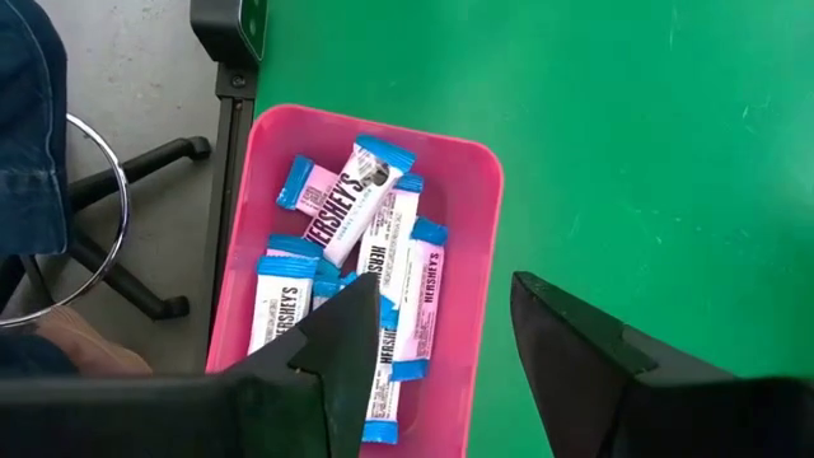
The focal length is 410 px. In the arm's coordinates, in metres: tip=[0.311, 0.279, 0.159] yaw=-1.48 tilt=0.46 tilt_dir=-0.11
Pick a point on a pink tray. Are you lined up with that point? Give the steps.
Pink tray: pixel (483, 242)
Where the gripper would land: (401, 276)
Offset right in the image ≈ 0.041 m
Offset up in the image ≈ 0.019 m
Image right, in the arm's axes = (cos(yaw), sin(yaw)) = (cos(-1.48), sin(-1.48)) = (0.091, -0.996)
Image up, in the arm's axes = (-sin(yaw), cos(yaw)) = (0.996, 0.091)
Move = offset right × image right + offset up × image up = 0.041 × (0.091, -0.996) + 0.019 × (0.996, 0.091) = (0.023, -0.039) m
New position = tip + move = (0.311, 0.279) + (0.023, -0.039) = (0.334, 0.240) m
Distance to move = √(0.023² + (-0.039)²) = 0.045 m
Lined up (within 0.02 m)? 0.045 ≥ 0.02, so no
